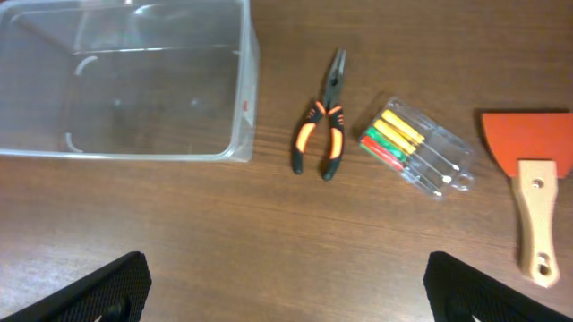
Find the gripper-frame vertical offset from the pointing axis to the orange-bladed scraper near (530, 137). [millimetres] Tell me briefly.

It's 37mm down.

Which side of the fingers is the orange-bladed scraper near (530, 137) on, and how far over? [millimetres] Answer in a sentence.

The lateral offset of the orange-bladed scraper from the gripper fingertips is 269mm right.

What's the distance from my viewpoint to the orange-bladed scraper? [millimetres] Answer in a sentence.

The orange-bladed scraper has a depth from the camera of 316mm.

